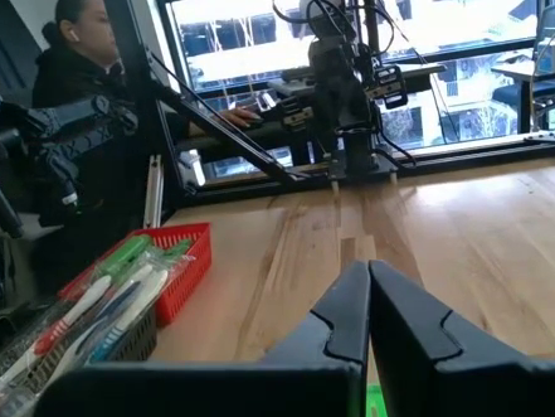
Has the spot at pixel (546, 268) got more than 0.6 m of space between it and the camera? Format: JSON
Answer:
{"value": false}
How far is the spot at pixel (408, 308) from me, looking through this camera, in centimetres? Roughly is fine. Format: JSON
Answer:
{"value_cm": 7}
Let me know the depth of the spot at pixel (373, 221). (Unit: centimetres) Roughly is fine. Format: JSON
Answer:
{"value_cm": 58}
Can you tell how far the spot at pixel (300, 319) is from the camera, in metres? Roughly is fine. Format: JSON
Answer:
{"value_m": 0.40}
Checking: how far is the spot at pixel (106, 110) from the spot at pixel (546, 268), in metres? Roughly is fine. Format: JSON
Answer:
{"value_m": 0.96}
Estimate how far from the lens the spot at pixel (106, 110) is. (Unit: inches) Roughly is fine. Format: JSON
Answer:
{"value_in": 39}
